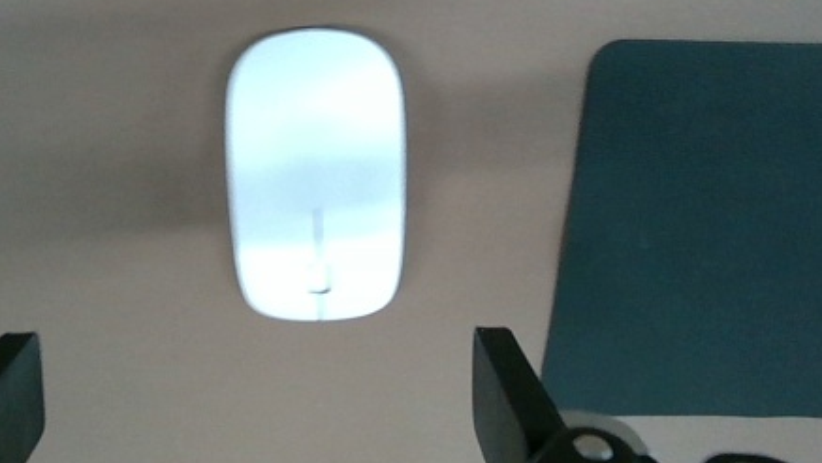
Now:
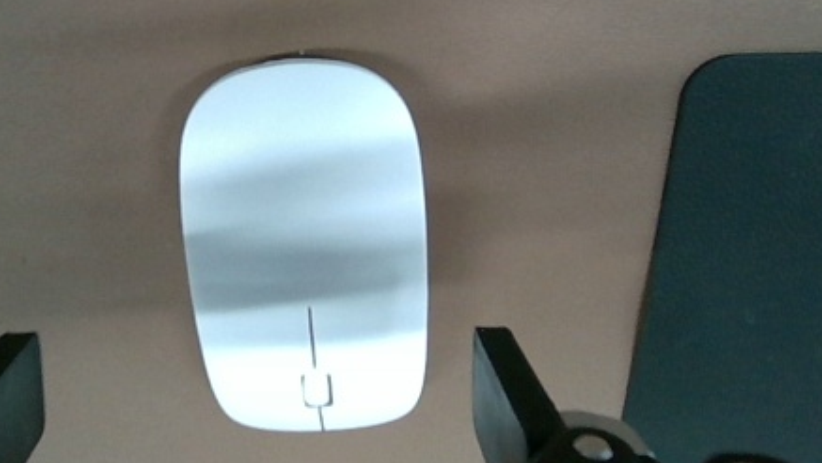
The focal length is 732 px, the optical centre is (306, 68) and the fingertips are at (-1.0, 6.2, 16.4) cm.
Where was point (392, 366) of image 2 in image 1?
[375, 264]
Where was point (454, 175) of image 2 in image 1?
[425, 122]
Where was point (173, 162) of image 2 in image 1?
[220, 105]
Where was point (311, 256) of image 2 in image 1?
[320, 179]
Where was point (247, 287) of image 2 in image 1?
[272, 201]
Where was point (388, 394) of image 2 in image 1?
[372, 287]
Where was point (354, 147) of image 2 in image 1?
[355, 96]
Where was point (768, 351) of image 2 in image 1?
[658, 272]
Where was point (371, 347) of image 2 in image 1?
[361, 249]
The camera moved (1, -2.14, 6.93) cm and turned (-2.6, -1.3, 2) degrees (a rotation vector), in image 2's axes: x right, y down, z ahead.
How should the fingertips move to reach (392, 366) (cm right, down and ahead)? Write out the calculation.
In image 1: (375, 264)
Lens distortion: small
With the camera's turn undone = (375, 264) rotated by (2.6, 1.3, -2) degrees = (397, 226)
Disparity in y = 226 - 366 = -140 px
Pixels from centre = 226 - 68 = 158 px
Depth = (focal length * move down - pixels from centre * move ahead) / disparity = (732 * (-2.14) - 158 * 6.93) / (-140) = (-1566.48 - 1094.94) / (-140) = -2661.42 / (-140) = 19.0 cm
Right of the camera = (x - centre x) * depth / focal length = (392 - 306) * 19.0 / 732 = 2.2 cm
Down from the camera = (y - centre y) * depth / focal length = (366 - 68) * 19.0 / 732 = 7.7 cm
Offset = (right, down, depth) - fingertips = (2.2, 7.7, 19.0) - (-1.0, 6.2, 16.4) = (3.2, 1.5, 2.6) cm
If I closed now, would that point be between the fingertips? no
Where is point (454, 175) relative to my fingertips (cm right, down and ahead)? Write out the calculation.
In image 1: (425, 122)
Lens distortion: small
With the camera's turn undone = (425, 122) rotated by (2.6, 1.3, -2) degrees = (443, 84)
Disparity in y = 84 - 175 = -91 px
Pixels from centre = 84 - 68 = 16 px
Depth = (focal length * move down - pixels from centre * move ahead) / disparity = (732 * (-2.14) - 16 * 6.93) / (-91) = (-1566.48 - 110.88) / (-91) = -1677.36 / (-91) = 18.4 cm
Right of the camera = (x - centre x) * depth / focal length = (454 - 306) * 18.4 / 732 = 3.7 cm
Down from the camera = (y - centre y) * depth / focal length = (175 - 68) * 18.4 / 732 = 2.7 cm
Offset = (right, down, depth) - fingertips = (3.7, 2.7, 18.4) - (-1.0, 6.2, 16.4) = (4.7, -3.5, 2.0) cm
If I closed now, would that point be between the fingertips? no
